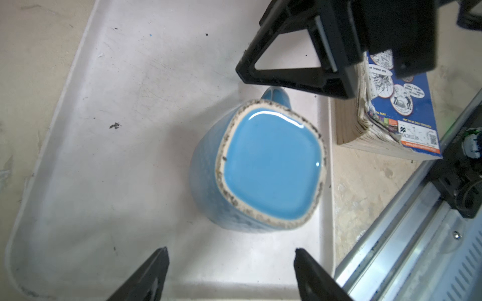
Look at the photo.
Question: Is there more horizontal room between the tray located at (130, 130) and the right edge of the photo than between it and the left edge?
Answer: yes

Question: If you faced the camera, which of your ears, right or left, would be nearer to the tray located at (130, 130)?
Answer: right

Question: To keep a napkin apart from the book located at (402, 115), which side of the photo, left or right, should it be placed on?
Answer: left

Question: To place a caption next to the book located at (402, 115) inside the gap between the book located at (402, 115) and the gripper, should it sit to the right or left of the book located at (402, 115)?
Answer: left

